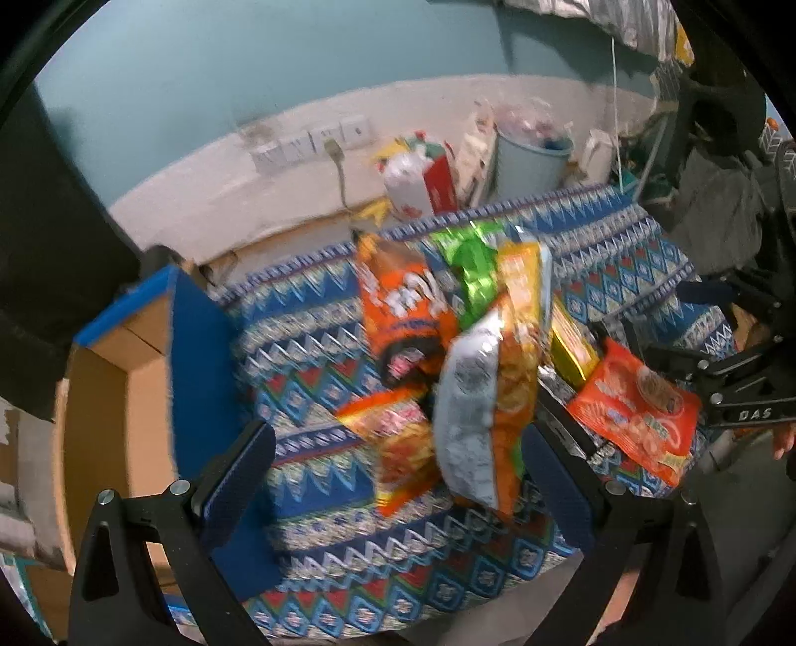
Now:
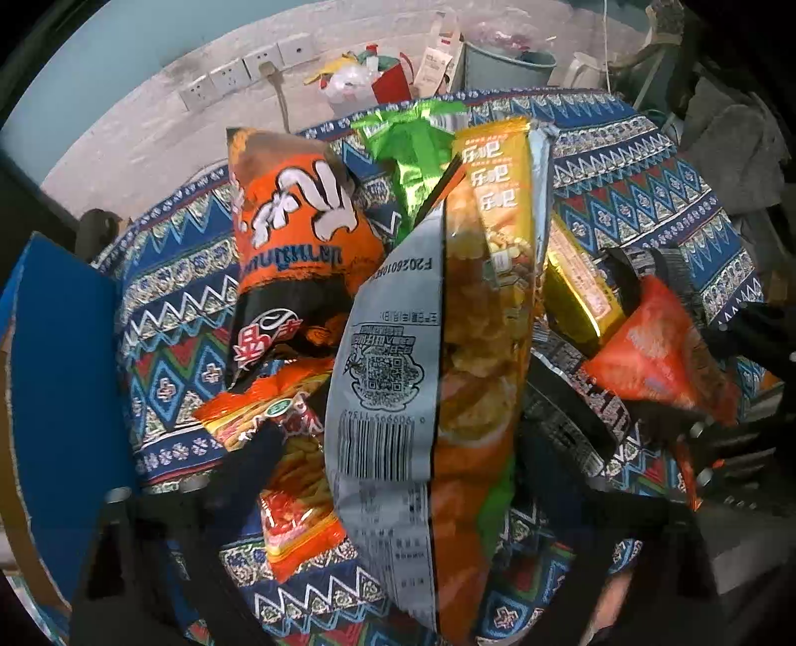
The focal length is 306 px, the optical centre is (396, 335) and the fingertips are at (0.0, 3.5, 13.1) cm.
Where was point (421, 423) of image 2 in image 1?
[488, 399]
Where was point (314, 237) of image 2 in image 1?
[429, 315]
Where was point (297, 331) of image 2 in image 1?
[420, 362]
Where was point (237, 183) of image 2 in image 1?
[369, 272]
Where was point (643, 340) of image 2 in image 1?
[606, 385]
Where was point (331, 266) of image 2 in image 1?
[435, 330]
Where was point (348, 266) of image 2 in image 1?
[443, 330]
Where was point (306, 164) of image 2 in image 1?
[420, 271]
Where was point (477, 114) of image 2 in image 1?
[511, 223]
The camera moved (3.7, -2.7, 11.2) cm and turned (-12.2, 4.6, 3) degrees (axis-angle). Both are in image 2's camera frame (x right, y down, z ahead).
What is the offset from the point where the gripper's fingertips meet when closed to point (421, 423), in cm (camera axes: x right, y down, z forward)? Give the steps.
Same point in image 1: (488, 399)
Lens distortion: small
With the camera's turn undone = (488, 399) rotated by (12.2, -4.6, -3) degrees = (462, 328)
Disparity in y = 328 - 423 = -95 px
Pixels from centre = 328 - 335 = -7 px
Depth = (focal length * move down - pixels from centre * move ahead) / disparity = (306 * (-2.7) - (-7) * 11.2) / (-95) = (-826.2 - (-78.4)) / (-95) = -747.8 / (-95) = 7.9 cm
Right of the camera = (x - centre x) * depth / focal length = (421 - 396) * 7.9 / 306 = 0.6 cm
Down from the camera = (y - centre y) * depth / focal length = (423 - 335) * 7.9 / 306 = 2.3 cm
From the fingertips = (right, down, depth) - fingertips = (0.6, 2.3, 7.9) - (0.0, 3.5, 13.1) = (0.6, -1.2, -5.2) cm
Between the fingers? no
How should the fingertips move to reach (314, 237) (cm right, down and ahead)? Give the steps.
Same point in image 1: (429, 315)
Lens distortion: small
With the camera's turn undone = (429, 315) rotated by (12.2, -4.6, -3) degrees = (402, 247)
Disparity in x = 402 - 314 = 88 px
Pixels from centre = 402 - 396 = 6 px
Depth = (focal length * move right - pixels from centre * move ahead) / disparity = (306 * 3.7 - 6 * 11.2) / 88 = (1132.2 - 67.2) / 88 = 1065 / 88 = 12.1 cm
Right of the camera ≈ -3.4 cm
Down from the camera ≈ -4.1 cm
From the fingertips = (right, down, depth) - fingertips = (-3.4, -4.1, 12.1) - (0.0, 3.5, 13.1) = (-3.4, -7.6, -1.0) cm
Between the fingers? no
